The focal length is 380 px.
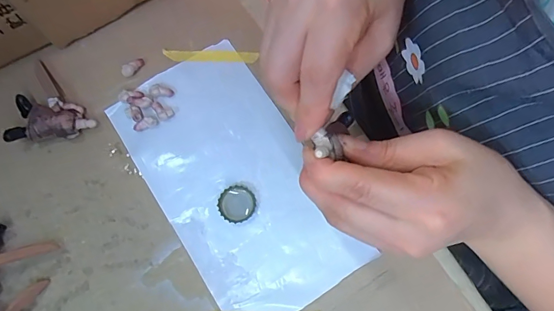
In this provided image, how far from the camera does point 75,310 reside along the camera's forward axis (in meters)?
0.277

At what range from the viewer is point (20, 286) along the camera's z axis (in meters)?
0.282

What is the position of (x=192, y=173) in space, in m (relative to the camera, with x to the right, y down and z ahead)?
(-0.068, 0.015, 0.306)

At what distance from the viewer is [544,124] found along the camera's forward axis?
0.695 feet

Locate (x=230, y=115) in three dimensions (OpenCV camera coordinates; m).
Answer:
(-0.039, -0.033, 0.316)

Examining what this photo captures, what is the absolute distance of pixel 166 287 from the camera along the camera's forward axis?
28.2 cm

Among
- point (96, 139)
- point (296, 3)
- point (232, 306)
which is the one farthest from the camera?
point (96, 139)

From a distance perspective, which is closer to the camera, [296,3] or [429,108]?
[296,3]

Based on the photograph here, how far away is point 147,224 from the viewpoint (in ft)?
0.961

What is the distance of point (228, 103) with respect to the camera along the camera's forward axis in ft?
1.043

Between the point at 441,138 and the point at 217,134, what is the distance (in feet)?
0.568

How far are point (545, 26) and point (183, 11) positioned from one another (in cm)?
27.9

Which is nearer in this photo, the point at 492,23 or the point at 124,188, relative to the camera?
the point at 492,23

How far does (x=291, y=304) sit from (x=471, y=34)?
211 millimetres

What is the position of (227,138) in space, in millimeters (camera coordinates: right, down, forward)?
(-41, -14, 314)

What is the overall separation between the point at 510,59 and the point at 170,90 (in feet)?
0.799

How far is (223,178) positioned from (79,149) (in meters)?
0.119

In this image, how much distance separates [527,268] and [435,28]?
160mm

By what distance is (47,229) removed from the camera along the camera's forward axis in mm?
291

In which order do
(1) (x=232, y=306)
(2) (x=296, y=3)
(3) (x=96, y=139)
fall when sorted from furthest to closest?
(3) (x=96, y=139) → (1) (x=232, y=306) → (2) (x=296, y=3)

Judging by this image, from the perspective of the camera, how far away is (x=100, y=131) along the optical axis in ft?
1.033

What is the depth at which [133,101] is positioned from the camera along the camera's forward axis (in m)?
0.312

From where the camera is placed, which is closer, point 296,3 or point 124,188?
point 296,3
